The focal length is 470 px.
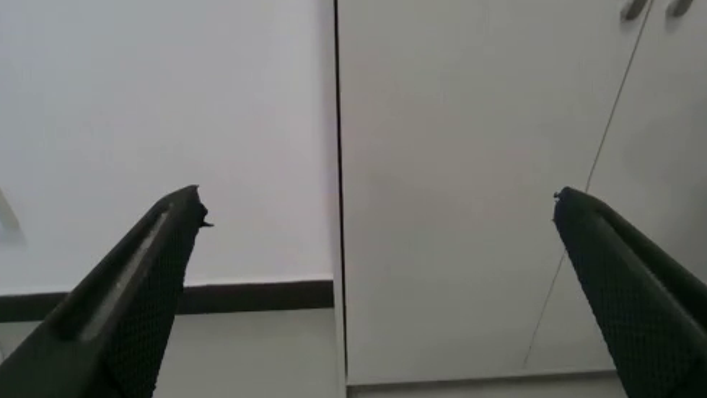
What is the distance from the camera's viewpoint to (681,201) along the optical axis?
16.72 inches

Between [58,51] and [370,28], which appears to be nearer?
[370,28]

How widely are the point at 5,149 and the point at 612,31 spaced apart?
677 mm

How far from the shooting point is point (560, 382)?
67.0 cm

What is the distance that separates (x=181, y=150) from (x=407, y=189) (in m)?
0.350

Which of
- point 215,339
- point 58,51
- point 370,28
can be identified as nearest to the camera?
point 370,28

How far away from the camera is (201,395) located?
25.78 inches

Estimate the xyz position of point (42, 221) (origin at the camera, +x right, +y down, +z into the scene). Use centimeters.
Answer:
(-44.1, 3.2, 64.6)

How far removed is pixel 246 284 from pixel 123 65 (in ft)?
1.180

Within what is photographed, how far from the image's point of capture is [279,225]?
68.5 centimetres

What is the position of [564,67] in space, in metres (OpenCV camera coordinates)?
(0.152, -0.095, 0.346)

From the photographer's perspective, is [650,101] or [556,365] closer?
[650,101]

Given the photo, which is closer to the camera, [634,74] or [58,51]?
[634,74]

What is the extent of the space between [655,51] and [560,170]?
0.108 meters

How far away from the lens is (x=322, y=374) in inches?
27.09

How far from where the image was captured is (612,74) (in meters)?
0.353

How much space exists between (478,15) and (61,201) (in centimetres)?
59.1

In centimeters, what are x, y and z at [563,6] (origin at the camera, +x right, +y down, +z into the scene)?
(14.0, -12.9, 32.3)

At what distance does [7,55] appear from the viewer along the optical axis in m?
0.530

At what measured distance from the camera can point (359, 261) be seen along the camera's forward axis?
0.432 m

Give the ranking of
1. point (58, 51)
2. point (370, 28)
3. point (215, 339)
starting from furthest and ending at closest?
1. point (215, 339)
2. point (58, 51)
3. point (370, 28)

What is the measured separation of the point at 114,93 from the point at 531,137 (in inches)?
18.68

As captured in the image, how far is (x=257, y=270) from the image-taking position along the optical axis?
72.7 centimetres
